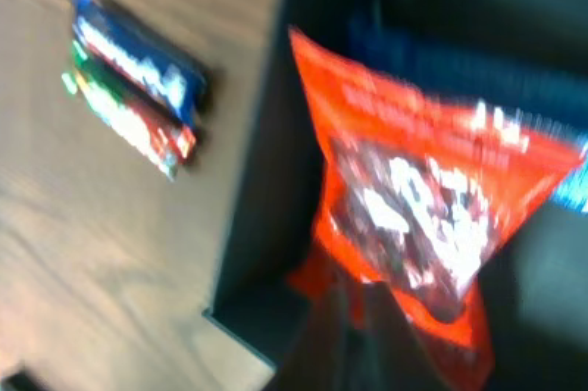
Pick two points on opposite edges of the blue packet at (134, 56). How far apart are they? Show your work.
Physical size ≈ 3.4 cm
Edge pixels: (122, 74), (151, 35)
Size in pixels = √((151 - 122)² + (74 - 35)²) = 49 px
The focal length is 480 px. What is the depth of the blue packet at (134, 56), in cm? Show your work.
Distance from the camera = focal length · physical size / size in pixels = 480 · 3.4 / 49 = 33.3 cm
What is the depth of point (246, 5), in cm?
29.0
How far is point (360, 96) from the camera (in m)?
0.170
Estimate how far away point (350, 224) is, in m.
0.203
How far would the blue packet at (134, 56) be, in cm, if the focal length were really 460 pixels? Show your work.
Distance from the camera = focal length · physical size / size in pixels = 460 · 3.4 / 49 = 31.9 cm
